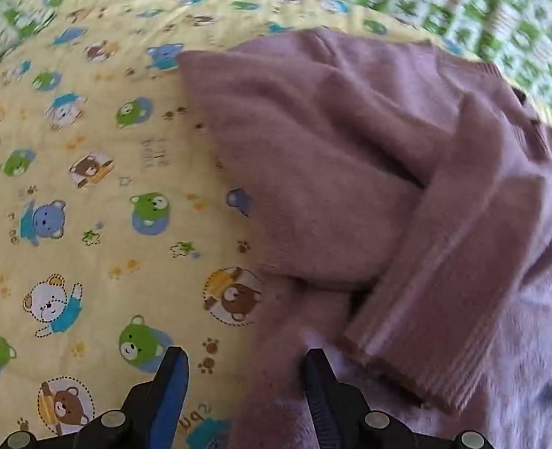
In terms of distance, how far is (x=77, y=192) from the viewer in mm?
177

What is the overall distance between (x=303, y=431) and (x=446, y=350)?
0.224ft

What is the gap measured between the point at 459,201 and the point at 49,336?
21.0 cm

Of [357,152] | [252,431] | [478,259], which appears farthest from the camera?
[357,152]

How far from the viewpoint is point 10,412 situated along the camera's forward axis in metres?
0.103

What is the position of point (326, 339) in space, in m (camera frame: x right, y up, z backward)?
(0.022, -0.048, -0.135)

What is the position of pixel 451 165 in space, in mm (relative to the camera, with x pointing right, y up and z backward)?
(91, 33, -155)

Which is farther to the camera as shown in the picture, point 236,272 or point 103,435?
point 236,272

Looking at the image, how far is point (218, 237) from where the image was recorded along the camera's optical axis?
17.7cm

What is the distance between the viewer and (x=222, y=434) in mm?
124

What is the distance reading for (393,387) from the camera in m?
0.132

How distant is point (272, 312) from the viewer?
0.158 meters

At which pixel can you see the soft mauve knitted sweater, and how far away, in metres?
(386, 167), 0.180 metres

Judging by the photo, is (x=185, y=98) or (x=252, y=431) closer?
(x=252, y=431)

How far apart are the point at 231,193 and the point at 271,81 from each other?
2.92 inches

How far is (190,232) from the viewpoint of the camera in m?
0.176

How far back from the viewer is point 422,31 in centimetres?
31.0

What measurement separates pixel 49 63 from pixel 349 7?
29.9 centimetres
